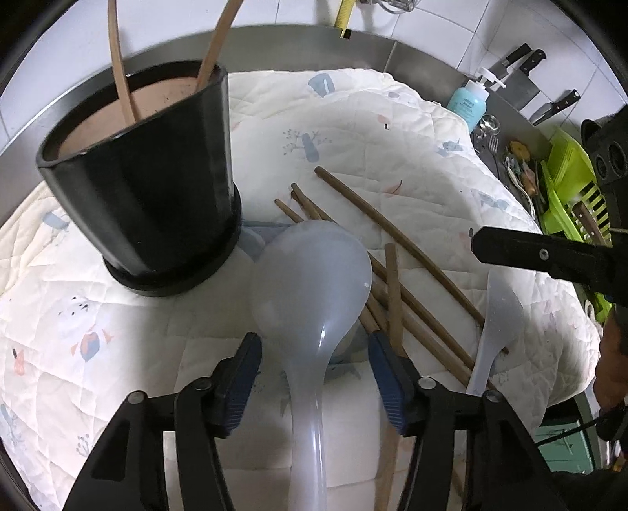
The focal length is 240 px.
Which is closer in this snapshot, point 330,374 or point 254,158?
point 330,374

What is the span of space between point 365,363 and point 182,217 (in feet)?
0.429

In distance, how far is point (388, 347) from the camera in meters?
0.102

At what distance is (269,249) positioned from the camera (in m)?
0.133

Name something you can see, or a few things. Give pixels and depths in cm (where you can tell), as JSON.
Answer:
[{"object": "blue soap bottle", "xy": [471, 102], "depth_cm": 28.3}, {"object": "wall", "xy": [568, 70]}, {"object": "black utensil pot", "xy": [145, 184], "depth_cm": 7.0}, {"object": "quilted cloth", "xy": [373, 129], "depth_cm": 25.9}, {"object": "green dish rack", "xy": [577, 188]}, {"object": "white rice paddle", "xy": [496, 318], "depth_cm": 16.4}]

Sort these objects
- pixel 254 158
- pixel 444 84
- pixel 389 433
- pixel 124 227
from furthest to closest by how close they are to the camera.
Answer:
pixel 444 84
pixel 254 158
pixel 389 433
pixel 124 227

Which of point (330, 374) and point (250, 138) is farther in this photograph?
point (250, 138)

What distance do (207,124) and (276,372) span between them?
0.129m

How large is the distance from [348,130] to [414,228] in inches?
5.74

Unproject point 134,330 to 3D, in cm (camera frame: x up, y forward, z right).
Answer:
(-3.7, 12.0, -11.4)

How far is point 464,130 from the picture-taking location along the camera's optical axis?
0.293 m

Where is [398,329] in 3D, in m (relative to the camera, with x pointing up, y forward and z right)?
(-0.036, 0.146, 0.054)

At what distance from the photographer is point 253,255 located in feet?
0.520

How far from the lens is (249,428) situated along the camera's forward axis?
0.111 metres

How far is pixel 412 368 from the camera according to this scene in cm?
8.6

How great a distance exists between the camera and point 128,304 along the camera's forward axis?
125mm

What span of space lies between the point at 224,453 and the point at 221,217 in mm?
139

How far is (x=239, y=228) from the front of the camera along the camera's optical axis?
0.524ft
